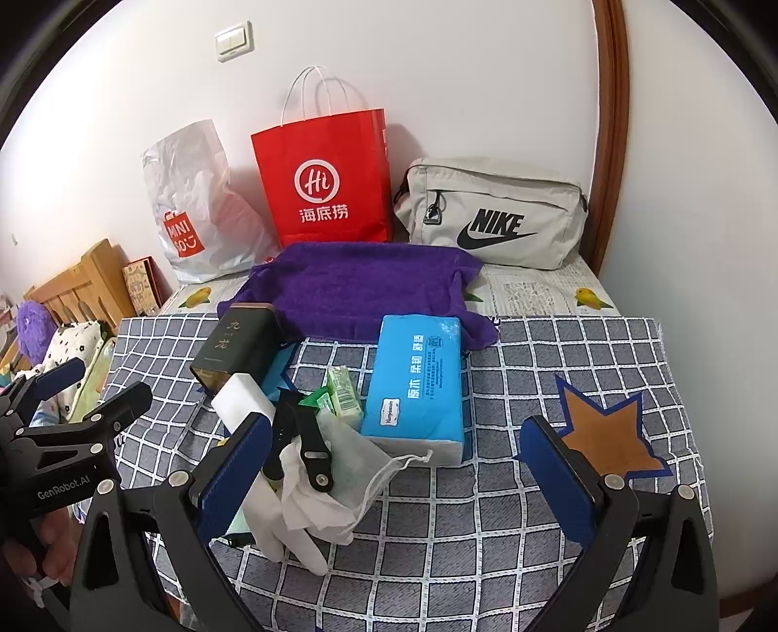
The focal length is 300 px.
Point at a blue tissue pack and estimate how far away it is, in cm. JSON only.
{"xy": [414, 398], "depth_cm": 25.7}
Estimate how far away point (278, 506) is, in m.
0.18
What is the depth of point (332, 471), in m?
0.22
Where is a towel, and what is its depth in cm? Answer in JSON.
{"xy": [339, 290], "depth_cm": 47.8}
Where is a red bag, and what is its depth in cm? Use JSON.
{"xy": [322, 167], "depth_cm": 45.6}
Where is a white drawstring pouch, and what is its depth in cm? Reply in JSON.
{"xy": [363, 468], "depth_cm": 21.5}
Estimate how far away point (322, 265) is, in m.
0.54
